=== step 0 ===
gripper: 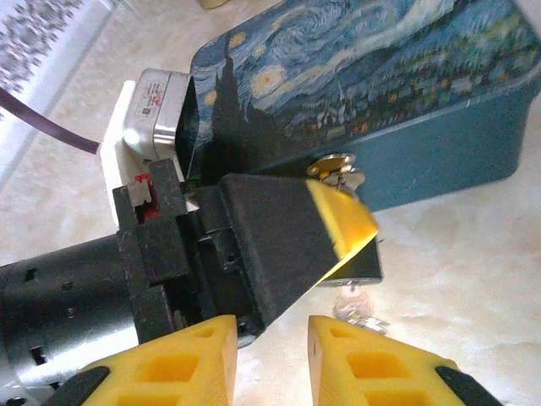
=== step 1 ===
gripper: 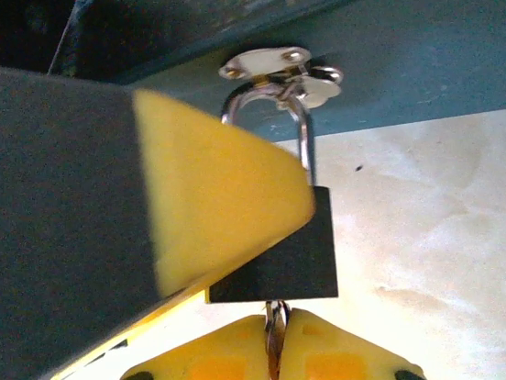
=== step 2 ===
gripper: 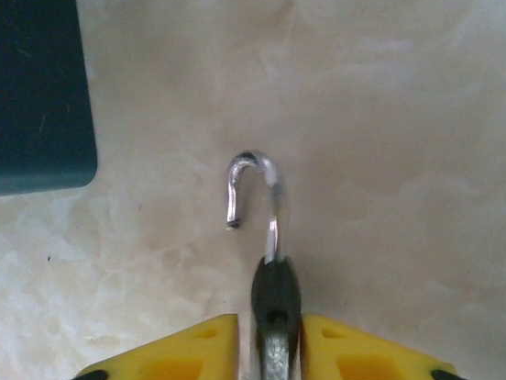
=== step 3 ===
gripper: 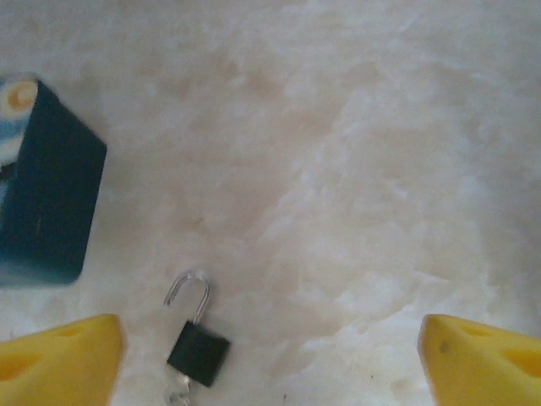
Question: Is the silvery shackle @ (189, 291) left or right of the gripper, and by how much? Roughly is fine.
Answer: left 0.06 meters

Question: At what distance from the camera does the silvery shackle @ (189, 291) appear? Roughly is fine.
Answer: about 0.23 meters

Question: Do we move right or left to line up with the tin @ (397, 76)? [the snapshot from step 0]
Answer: right

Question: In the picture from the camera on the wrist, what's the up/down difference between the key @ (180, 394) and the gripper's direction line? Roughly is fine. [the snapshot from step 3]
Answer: down 0.12 meters

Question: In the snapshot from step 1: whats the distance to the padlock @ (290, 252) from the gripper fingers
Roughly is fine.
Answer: about 0.03 meters

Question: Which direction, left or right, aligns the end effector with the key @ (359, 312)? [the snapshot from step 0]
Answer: right

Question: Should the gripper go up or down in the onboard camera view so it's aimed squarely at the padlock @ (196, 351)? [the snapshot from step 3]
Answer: down

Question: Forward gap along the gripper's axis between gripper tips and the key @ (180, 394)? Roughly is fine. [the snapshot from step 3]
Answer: about 0.06 meters

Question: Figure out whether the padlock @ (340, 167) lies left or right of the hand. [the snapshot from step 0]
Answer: right

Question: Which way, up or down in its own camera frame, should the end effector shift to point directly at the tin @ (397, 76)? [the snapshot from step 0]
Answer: up

